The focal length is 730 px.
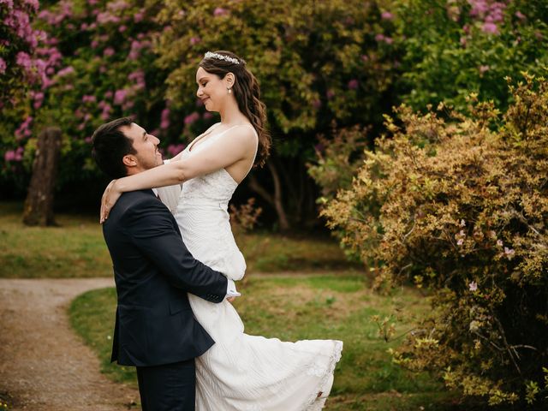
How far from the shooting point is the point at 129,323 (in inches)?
139

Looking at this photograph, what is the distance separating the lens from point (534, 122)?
4992 millimetres

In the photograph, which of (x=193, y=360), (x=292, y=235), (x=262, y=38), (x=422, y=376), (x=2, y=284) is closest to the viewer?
(x=193, y=360)

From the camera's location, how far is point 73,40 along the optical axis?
60.1 ft

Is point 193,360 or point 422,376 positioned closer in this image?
point 193,360

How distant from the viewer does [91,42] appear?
18031 mm

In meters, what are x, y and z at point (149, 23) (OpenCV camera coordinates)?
(-2.76, -4.02, 16.06)

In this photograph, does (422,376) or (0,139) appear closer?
(422,376)

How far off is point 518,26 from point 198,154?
18.7 ft

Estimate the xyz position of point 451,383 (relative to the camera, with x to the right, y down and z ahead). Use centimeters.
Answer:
(123, 123, 503)

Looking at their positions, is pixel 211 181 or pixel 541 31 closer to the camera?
pixel 211 181

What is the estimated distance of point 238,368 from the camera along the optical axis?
11.8 ft

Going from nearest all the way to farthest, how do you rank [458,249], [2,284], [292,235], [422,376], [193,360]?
[193,360] → [458,249] → [422,376] → [2,284] → [292,235]

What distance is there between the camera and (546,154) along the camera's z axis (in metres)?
4.79

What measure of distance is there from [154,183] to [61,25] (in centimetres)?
1580

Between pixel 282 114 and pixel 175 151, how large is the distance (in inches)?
127

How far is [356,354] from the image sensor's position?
281 inches

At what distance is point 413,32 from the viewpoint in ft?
36.7

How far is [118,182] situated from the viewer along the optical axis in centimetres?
350

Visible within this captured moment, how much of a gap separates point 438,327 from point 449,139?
137 cm

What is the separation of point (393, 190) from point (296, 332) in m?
3.32

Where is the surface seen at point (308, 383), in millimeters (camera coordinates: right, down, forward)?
(176, 901, 3684)

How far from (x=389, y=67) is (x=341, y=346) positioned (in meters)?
10.5
